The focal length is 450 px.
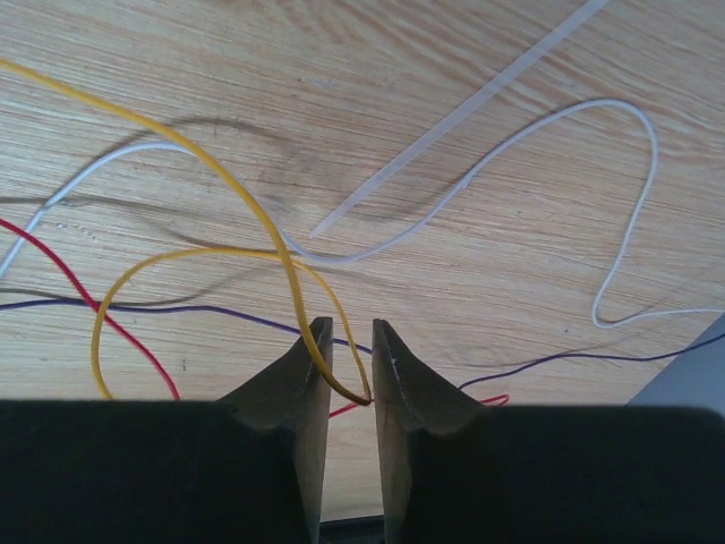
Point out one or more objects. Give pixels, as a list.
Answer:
- translucent zip tie [449, 121]
- white wire [543, 121]

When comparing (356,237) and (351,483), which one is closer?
(356,237)

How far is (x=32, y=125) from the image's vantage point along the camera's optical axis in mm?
122

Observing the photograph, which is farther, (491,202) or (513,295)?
(513,295)

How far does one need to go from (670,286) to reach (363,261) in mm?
192

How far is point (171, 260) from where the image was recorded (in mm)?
161

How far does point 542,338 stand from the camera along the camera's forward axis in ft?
0.845

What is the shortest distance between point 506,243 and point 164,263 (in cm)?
14.2

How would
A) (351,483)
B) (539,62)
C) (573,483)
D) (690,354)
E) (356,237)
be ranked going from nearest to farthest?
(573,483)
(539,62)
(356,237)
(351,483)
(690,354)

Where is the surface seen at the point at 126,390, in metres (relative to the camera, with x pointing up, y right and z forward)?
(-0.052, -0.107, 0.198)

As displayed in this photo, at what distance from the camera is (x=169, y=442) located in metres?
0.032

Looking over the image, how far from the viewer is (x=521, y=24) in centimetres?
13.8

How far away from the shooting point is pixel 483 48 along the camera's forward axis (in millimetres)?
140

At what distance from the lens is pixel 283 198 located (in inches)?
6.17

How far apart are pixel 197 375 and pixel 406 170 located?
0.431 feet

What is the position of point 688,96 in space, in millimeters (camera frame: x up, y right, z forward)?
(69, 126, 172)

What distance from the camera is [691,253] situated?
24.0 centimetres

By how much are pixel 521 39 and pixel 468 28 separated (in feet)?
0.064
